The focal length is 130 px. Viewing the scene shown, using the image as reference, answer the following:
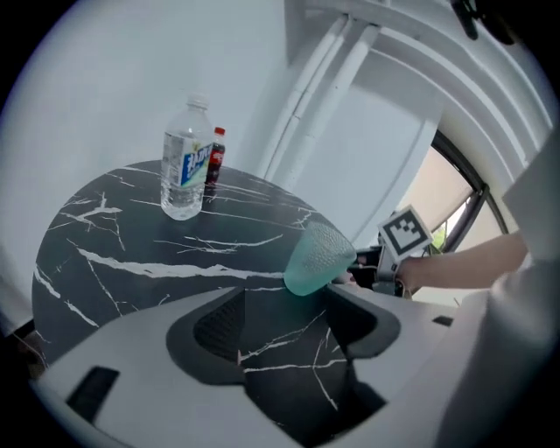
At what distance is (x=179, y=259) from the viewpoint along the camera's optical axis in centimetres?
15.0

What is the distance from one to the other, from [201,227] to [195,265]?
8.3 centimetres

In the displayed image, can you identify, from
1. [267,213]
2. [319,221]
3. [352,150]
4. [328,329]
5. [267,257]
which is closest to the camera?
[328,329]

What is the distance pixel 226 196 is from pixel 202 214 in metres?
0.12

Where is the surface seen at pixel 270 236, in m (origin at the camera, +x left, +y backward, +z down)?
(0.023, -0.288, 0.029)

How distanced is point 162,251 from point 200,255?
55mm

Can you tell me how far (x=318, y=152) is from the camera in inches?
29.45

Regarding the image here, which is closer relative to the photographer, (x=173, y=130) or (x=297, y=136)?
(x=173, y=130)

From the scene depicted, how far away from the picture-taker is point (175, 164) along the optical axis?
0.484 feet

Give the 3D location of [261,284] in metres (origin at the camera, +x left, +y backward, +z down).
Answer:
(0.029, -0.180, 0.089)

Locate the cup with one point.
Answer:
[317, 258]

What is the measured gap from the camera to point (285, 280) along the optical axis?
0.634 ft

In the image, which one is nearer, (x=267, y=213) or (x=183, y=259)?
(x=183, y=259)

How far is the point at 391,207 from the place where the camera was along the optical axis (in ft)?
2.33

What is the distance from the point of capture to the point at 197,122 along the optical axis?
13.7cm

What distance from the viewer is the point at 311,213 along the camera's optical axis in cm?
54.2

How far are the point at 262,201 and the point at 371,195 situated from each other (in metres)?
0.72

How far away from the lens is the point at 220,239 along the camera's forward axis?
0.707 feet
